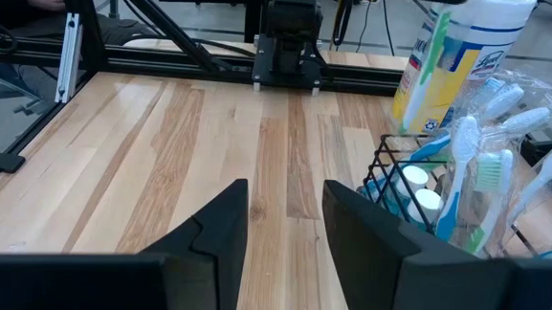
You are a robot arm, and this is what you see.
How far must I translate sideways so my jaws align with the toothbrush at 465,141? Answer: 5.2 inches right.
would 2 inches of forward travel leave the gripper short of the toothbrush at 465,141
Return a boolean. Answer: True
